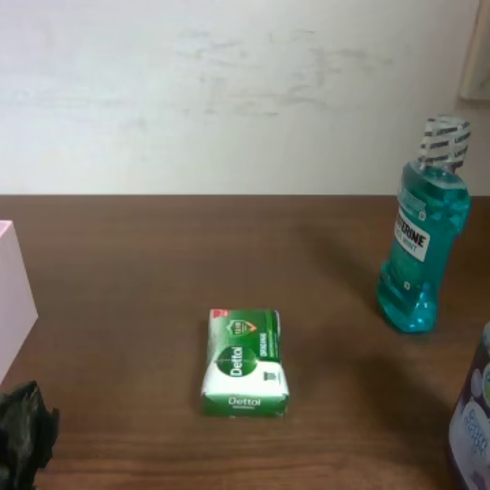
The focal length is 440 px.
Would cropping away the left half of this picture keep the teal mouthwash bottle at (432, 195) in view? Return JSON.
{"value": "yes"}
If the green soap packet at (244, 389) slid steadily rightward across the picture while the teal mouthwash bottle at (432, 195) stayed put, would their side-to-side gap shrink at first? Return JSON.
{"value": "yes"}
